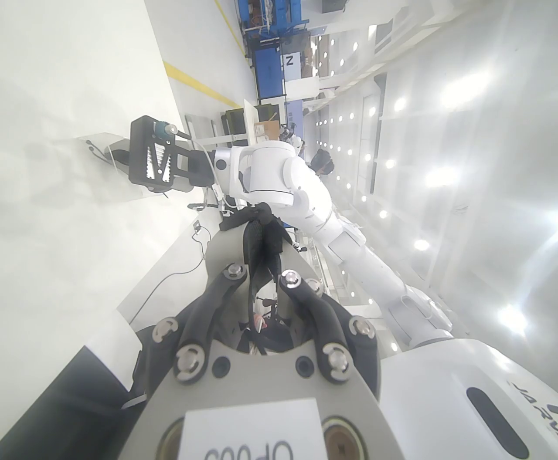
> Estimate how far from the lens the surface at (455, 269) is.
The camera sees the surface at (455, 269) at a depth of 155.6 inches.
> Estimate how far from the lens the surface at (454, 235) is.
The camera sees the surface at (454, 235) at a depth of 153.0 inches.
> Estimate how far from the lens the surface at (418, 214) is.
The camera sees the surface at (418, 214) at a depth of 174.1 inches.
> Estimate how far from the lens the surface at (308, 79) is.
The camera sees the surface at (308, 79) at a depth of 204.1 inches.
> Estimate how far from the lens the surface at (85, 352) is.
The camera sees the surface at (85, 352) at a depth of 20.5 inches.
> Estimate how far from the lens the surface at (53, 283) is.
The camera sees the surface at (53, 283) at a depth of 8.8 inches.
